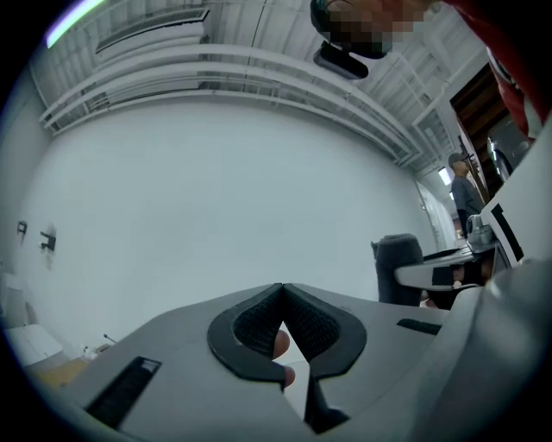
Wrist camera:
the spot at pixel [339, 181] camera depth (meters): 0.935
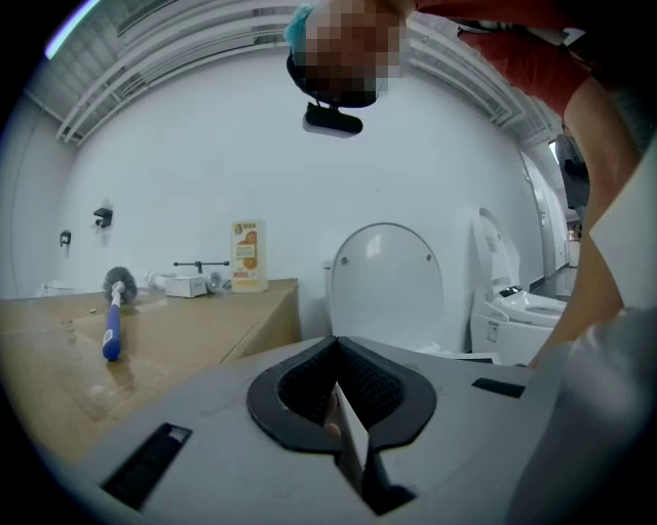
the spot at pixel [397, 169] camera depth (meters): 0.691
